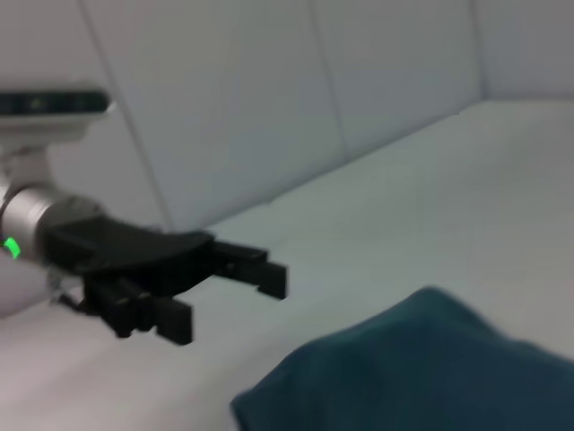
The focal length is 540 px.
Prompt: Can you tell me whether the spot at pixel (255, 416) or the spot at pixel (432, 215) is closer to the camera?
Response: the spot at pixel (255, 416)

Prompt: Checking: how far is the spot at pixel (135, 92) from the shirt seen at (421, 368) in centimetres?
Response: 63.5 cm

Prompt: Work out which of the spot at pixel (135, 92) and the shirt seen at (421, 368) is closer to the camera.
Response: the shirt seen at (421, 368)

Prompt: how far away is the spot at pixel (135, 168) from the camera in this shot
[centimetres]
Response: 89.7 cm

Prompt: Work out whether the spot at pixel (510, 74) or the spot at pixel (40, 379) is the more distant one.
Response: the spot at pixel (510, 74)

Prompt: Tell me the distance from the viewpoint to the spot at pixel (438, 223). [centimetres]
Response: 71.5 cm

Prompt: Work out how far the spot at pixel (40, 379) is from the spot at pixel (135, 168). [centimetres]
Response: 38.3 cm

